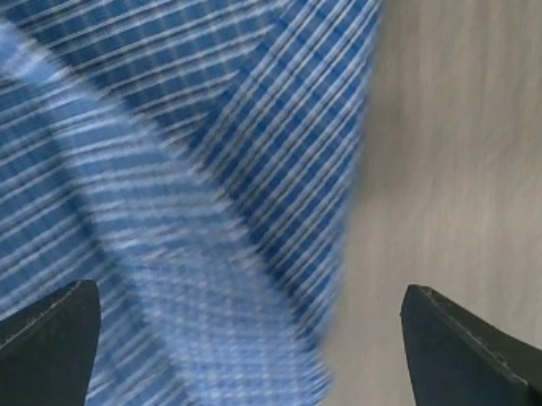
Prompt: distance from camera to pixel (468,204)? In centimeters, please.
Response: 24.6 centimeters

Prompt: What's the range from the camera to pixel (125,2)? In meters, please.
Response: 0.187 meters

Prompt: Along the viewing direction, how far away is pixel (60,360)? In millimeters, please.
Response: 121 millimeters

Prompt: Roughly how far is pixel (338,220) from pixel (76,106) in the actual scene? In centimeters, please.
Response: 9.3 centimeters

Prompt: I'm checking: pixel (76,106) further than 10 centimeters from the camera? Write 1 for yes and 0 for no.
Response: 1

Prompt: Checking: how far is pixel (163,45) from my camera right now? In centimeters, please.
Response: 19.2 centimeters

